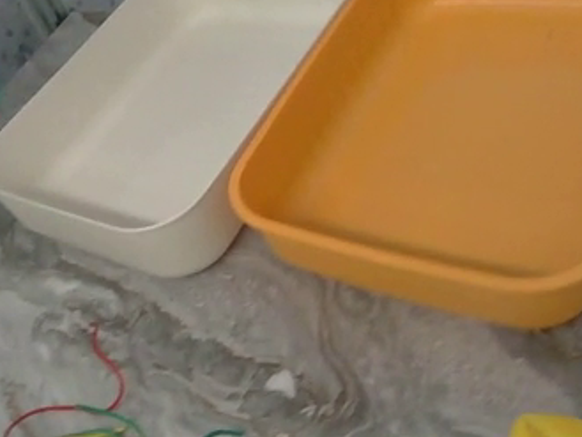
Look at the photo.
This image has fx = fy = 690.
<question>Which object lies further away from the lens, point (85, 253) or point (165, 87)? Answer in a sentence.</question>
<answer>That's point (165, 87).</answer>
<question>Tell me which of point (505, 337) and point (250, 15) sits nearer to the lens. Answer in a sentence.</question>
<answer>Point (505, 337) is closer to the camera.</answer>
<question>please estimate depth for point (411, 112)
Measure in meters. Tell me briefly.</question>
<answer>About 0.587 m.</answer>
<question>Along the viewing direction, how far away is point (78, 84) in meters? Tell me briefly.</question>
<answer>Around 0.674 m.</answer>
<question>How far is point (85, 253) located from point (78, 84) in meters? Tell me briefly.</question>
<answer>Just about 0.191 m.</answer>
